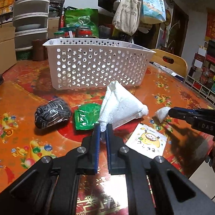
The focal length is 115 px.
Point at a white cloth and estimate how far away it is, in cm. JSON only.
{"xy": [120, 108], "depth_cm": 14.1}
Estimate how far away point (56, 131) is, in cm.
18.2
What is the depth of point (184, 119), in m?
0.173
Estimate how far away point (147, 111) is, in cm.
22.3
